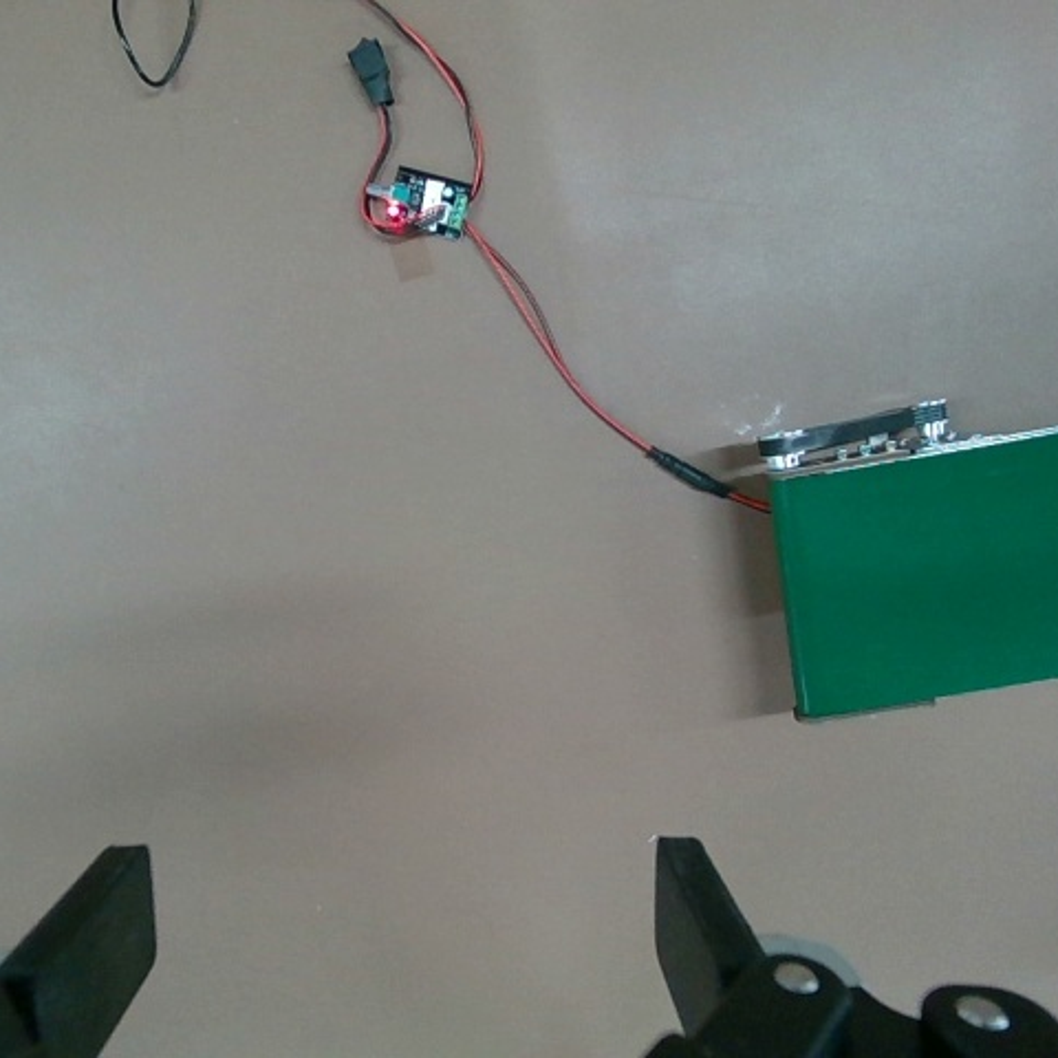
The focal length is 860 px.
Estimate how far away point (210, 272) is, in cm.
56.0
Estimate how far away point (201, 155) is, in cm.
54.8
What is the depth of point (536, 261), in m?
0.551
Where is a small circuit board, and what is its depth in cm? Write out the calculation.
Position in the image: (435, 199)
Edge pixels: (392, 193), (466, 213)
Apparent size = √((466 - 392)² + (213 - 193)²) = 77 px
Actual size ≈ 4.9 cm
Depth = focal length · actual size / apparent size = 860 · 4.9 / 77 = 54.7 cm
